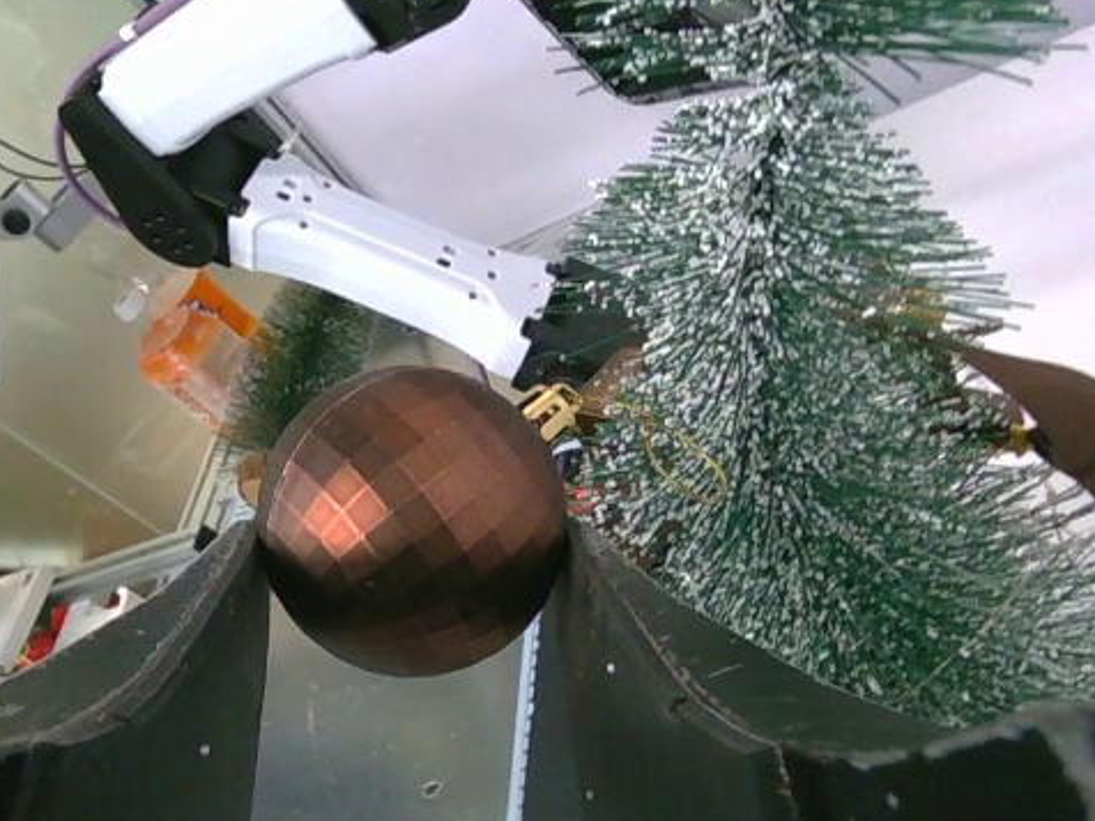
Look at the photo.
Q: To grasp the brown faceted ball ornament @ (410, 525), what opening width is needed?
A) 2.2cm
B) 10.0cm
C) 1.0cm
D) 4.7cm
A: D
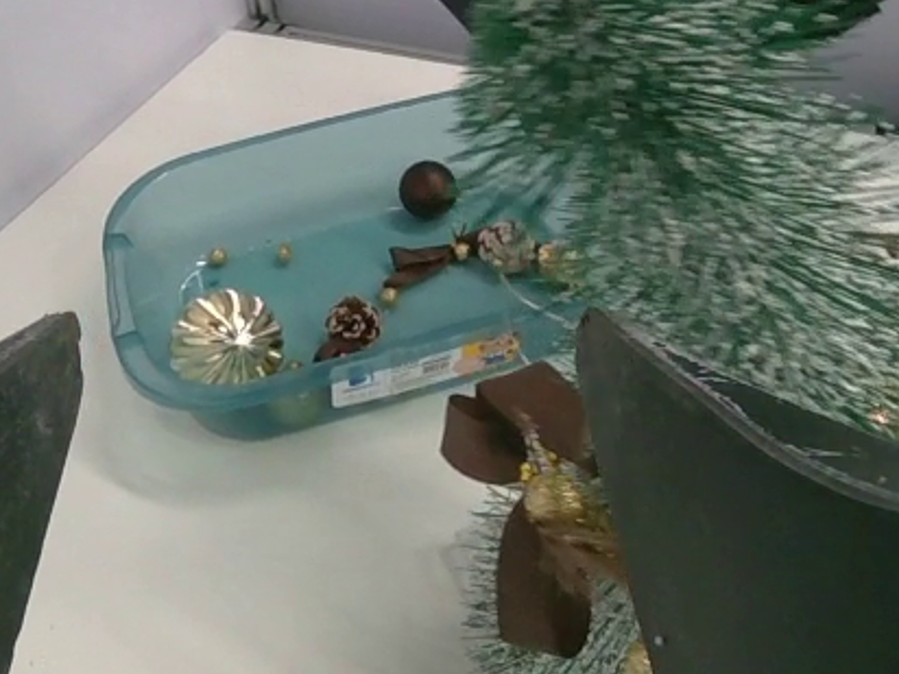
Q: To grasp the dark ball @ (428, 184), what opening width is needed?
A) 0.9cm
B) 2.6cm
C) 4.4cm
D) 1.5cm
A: C
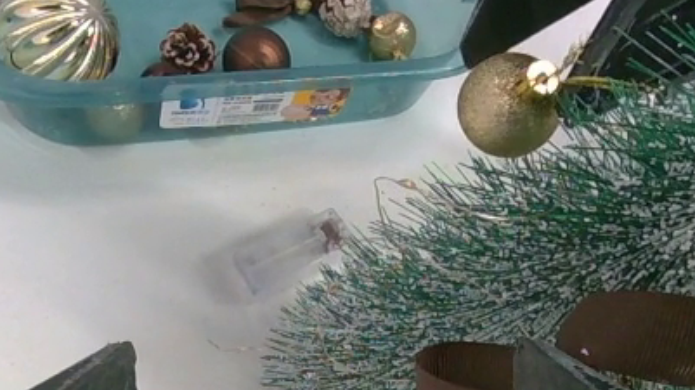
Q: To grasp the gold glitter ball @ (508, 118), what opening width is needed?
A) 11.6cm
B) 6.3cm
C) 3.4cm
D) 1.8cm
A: C
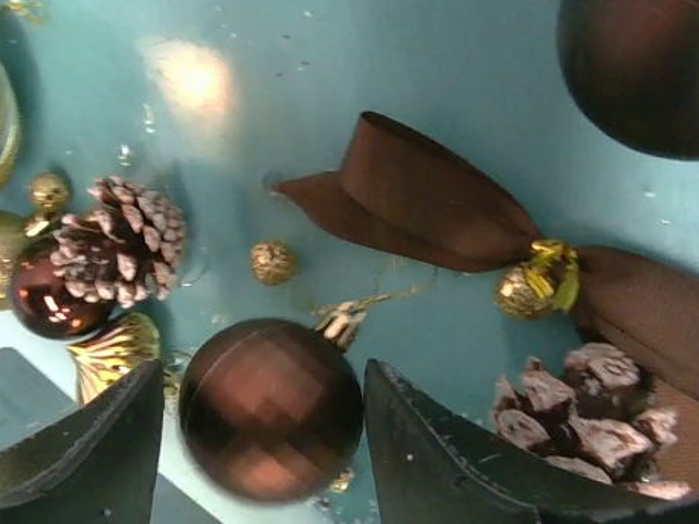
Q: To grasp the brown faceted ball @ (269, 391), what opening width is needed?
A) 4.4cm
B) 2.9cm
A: A
